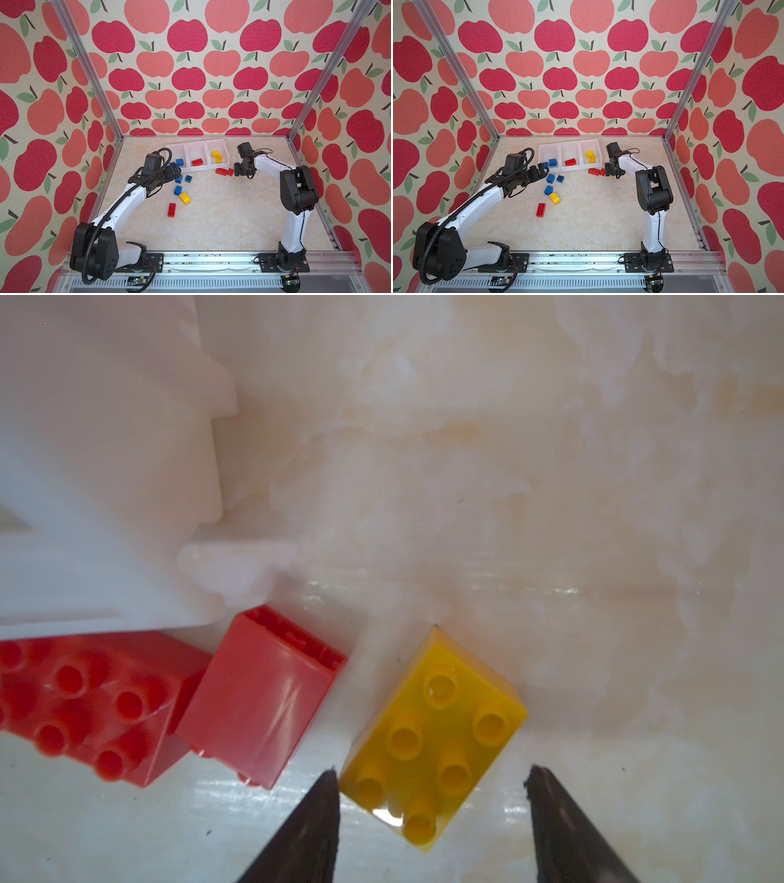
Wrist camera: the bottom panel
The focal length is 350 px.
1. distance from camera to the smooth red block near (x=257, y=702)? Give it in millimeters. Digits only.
98
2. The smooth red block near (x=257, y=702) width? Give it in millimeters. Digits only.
31
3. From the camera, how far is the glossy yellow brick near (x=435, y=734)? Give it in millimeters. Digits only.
96
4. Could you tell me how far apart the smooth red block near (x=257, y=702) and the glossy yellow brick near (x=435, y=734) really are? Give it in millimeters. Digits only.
50
